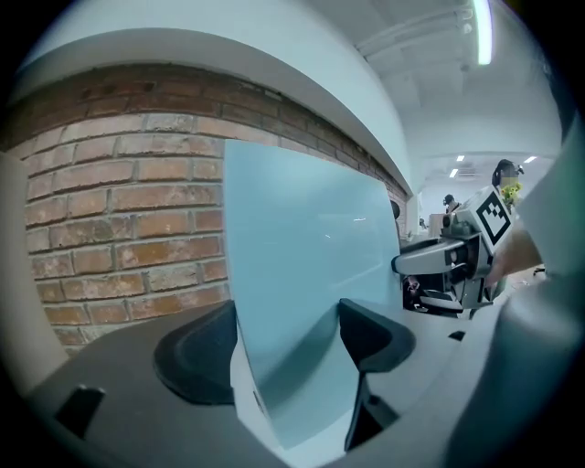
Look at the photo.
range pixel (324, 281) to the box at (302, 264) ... 0.9 in
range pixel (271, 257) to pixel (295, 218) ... 1.2 in
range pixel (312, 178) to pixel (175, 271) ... 12.6 in
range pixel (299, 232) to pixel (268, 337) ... 2.8 in
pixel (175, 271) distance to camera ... 9.6 in
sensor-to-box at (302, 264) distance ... 3.5 in
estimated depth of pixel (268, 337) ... 2.8 in
